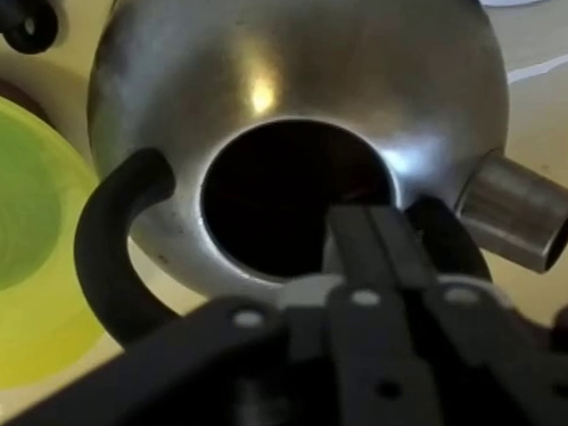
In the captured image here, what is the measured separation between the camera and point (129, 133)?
33.6 centimetres

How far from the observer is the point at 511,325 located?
125 millimetres

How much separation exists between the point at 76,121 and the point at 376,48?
0.632 ft

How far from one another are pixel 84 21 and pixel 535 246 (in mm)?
238

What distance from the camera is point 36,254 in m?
0.417

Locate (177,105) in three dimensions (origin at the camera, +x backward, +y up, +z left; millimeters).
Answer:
(-318, 42, 42)

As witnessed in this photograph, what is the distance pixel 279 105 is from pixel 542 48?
0.602 feet

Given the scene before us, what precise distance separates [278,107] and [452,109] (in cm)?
7.0

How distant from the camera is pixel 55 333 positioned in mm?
430

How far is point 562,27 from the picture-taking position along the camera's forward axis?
1.382ft

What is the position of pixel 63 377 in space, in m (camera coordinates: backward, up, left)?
(-0.538, -0.107, 0.144)

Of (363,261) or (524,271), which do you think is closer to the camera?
(363,261)

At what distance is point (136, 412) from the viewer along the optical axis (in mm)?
99

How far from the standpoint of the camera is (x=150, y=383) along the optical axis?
0.341 feet

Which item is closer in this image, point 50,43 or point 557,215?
point 557,215

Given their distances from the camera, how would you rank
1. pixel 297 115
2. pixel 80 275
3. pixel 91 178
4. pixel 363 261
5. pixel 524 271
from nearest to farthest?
pixel 363 261 → pixel 80 275 → pixel 297 115 → pixel 91 178 → pixel 524 271

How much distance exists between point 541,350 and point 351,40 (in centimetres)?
21.8

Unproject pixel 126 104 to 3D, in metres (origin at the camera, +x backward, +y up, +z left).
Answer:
(-0.337, 0.045, 0.065)

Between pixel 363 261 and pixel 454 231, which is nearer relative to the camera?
pixel 363 261

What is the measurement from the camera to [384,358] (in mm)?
107

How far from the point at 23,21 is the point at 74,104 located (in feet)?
0.206

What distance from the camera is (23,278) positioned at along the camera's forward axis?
42.5cm

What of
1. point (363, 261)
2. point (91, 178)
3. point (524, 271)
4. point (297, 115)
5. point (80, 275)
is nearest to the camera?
point (363, 261)
